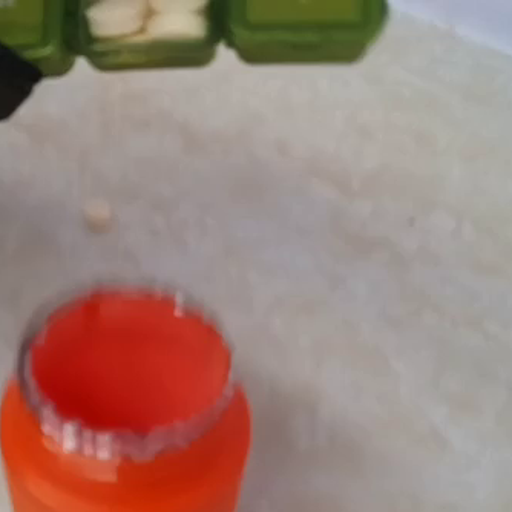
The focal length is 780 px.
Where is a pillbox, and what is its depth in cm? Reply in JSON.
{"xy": [150, 23], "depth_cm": 14.1}
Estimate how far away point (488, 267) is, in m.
0.33
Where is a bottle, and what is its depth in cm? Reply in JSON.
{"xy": [126, 491], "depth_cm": 14.2}
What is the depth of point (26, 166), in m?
0.35
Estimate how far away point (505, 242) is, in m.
0.34
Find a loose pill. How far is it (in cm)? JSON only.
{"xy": [98, 215], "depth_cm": 33.2}
